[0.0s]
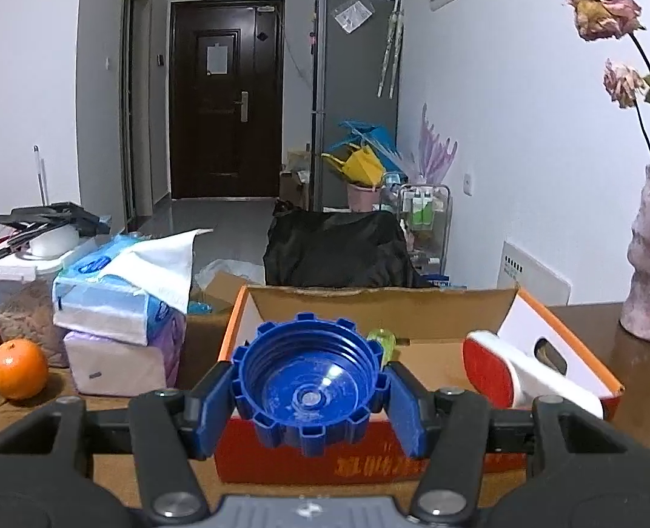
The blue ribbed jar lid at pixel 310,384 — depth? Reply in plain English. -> I'd estimate 15.2 cm.
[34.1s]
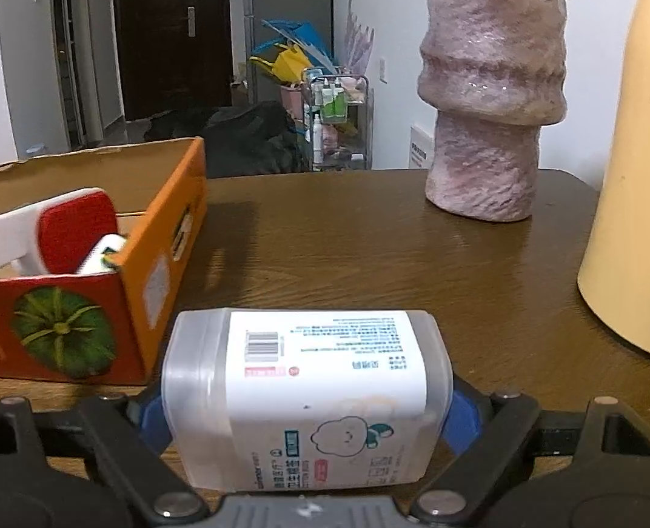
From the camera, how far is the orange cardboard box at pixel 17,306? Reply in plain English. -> Maybe 18.3 cm.
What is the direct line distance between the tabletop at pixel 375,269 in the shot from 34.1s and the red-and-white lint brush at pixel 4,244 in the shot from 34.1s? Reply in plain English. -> Around 24.0 cm, point to point.
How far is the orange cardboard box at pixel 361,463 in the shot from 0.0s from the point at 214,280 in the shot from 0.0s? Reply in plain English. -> Best guess: 180.2 cm.
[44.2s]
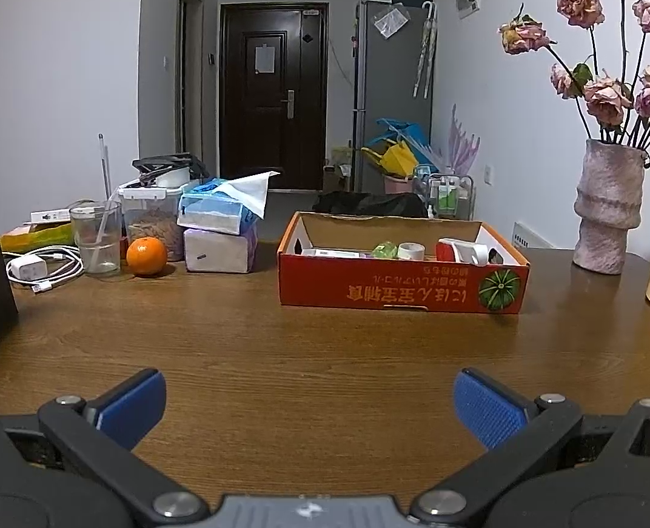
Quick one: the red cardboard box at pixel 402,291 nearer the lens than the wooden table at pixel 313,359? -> nope
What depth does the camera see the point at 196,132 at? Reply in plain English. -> Somewhere near 409.2 cm.
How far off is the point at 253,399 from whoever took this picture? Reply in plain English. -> About 40.1 cm.
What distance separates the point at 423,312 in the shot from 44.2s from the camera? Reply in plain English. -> 58.2 cm, roughly.
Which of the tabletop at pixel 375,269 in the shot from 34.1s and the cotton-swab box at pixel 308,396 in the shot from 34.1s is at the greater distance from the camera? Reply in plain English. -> The tabletop is further.
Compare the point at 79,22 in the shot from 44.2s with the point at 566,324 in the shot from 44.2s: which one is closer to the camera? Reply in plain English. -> Looks like the point at 566,324 in the shot from 44.2s.
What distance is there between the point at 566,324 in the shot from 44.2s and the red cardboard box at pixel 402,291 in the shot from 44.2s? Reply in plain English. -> I'd say 23.8 cm.
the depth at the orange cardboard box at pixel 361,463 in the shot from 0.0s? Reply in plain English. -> 30.5 cm from the camera.
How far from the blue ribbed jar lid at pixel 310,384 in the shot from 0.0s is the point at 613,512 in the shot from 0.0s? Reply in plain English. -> Just about 11.3 cm.
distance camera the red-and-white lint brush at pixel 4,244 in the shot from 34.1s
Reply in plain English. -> Close to 19.8 cm.
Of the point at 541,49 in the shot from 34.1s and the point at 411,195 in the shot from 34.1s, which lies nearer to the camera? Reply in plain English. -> The point at 541,49 in the shot from 34.1s is in front.
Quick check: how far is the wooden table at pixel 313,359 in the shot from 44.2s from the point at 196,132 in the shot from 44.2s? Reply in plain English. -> ~405.2 cm
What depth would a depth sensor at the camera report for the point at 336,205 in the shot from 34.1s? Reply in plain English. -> Maybe 42.1 cm.
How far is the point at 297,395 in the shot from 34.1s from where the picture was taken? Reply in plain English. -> Depth: 11.8 cm.
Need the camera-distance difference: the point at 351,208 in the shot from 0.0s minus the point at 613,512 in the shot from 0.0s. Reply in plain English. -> 279.6 cm behind.
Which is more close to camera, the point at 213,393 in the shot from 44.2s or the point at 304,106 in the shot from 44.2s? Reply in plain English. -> The point at 213,393 in the shot from 44.2s is in front.
